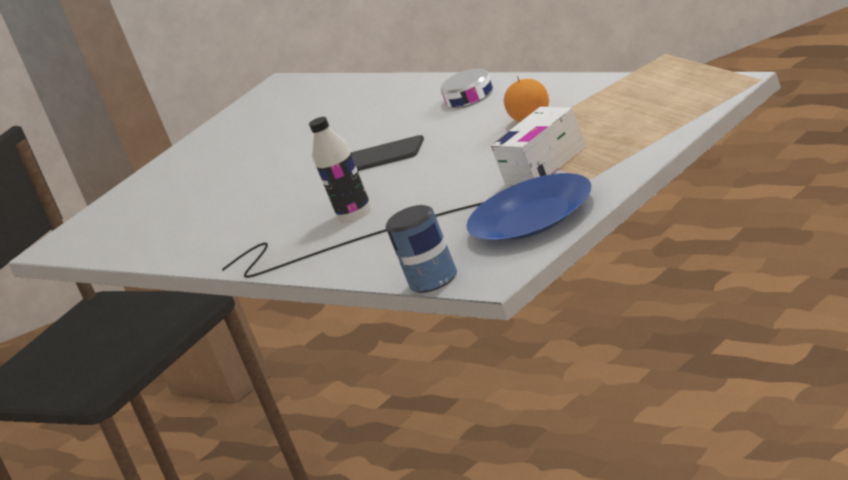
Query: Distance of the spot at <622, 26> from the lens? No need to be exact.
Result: 677 cm
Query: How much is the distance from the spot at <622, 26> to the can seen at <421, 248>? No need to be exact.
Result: 290 cm
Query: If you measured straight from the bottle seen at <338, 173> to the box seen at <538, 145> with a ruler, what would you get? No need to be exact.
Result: 33 cm
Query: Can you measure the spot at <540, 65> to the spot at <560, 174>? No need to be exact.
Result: 264 cm
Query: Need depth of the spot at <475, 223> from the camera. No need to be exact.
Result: 412 cm
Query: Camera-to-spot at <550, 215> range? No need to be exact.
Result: 408 cm
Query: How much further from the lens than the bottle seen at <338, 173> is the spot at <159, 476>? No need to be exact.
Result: 153 cm
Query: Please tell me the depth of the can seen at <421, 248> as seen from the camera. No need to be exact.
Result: 397 cm
